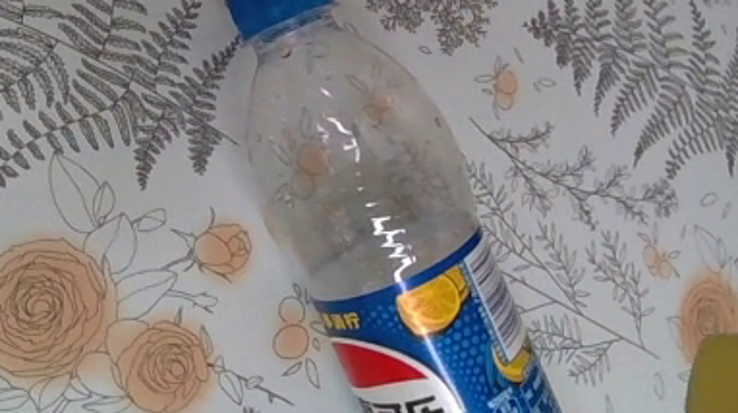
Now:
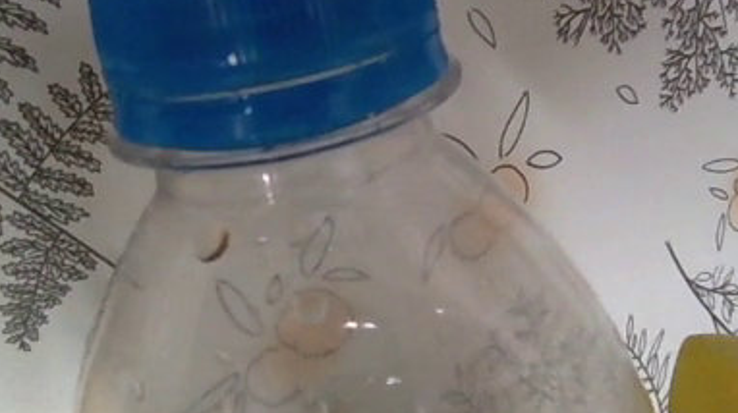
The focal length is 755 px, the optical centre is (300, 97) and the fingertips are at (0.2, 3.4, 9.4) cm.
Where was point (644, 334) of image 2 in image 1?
[473, 164]
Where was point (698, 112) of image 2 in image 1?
[462, 55]
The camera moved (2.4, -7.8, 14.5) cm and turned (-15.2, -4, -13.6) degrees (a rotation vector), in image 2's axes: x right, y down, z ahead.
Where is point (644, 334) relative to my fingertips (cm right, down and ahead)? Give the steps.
Same point in image 1: (473, 164)
Lens distortion: small
With the camera's turn undone = (473, 164) rotated by (15.2, 4, 13.6) degrees = (533, 10)
Shift in y = 10 − 334 = -324 px
Pixels from centre = 10 − 97 = -87 px
Depth = (focal length × move down − pixels from centre × move ahead) / shift = (755 × (-7.8) − (-87) × 14.5) / (-324) = (-5889 − (-1261.5)) / (-324) = -4627.5 / (-324) = 14.3 cm
Right of the camera = (x − centre x) × depth / focal length = (644 − 300) × 14.3 / 755 = 6.5 cm
Down from the camera = (y − centre y) × depth / focal length = (334 − 97) × 14.3 / 755 = 4.5 cm
Offset = (right, down, depth) − fingertips = (6.5, 4.5, 14.3) − (0.2, 3.4, 9.4) = (6.3, 1.1, 4.9) cm
Between the fingers? no
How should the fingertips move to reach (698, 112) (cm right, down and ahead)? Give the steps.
Same point in image 1: (462, 55)
Lens distortion: small
With the camera's turn undone = (462, 55) rotated by (15.2, 4, 13.6) degrees = (557, -105)
Shift in y = -105 − 112 = -217 px
Pixels from centre = -105 − 97 = -202 px
Depth = (focal length × move down − pixels from centre × move ahead) / shift = (755 × (-7.8) − (-202) × 14.5) / (-217) = (-5889 − (-2929)) / (-217) = -2960 / (-217) = 13.6 cm
Right of the camera = (x − centre x) × depth / focal length = (698 − 300) × 13.6 / 755 = 7.2 cm
Down from the camera = (y − centre y) × depth / focal length = (112 − 97) × 13.6 / 755 = 0.3 cm
Offset = (right, down, depth) − fingertips = (7.2, 0.3, 13.6) − (0.2, 3.4, 9.4) = (7.0, -3.1, 4.2) cm
Between the fingers? no
